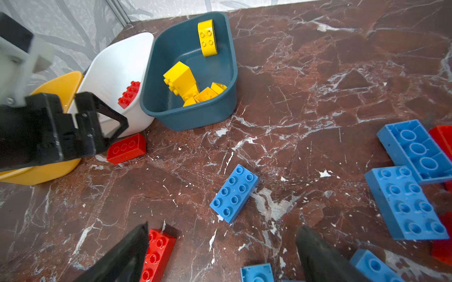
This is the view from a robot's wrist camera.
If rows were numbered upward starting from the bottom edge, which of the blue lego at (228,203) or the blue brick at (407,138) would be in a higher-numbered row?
the blue brick
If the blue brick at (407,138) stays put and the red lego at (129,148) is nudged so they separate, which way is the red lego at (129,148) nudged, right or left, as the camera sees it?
left
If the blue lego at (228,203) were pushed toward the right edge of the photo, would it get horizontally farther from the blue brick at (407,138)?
no
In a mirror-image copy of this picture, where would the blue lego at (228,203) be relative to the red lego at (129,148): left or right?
left
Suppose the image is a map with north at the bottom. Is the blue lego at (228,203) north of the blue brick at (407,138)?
yes
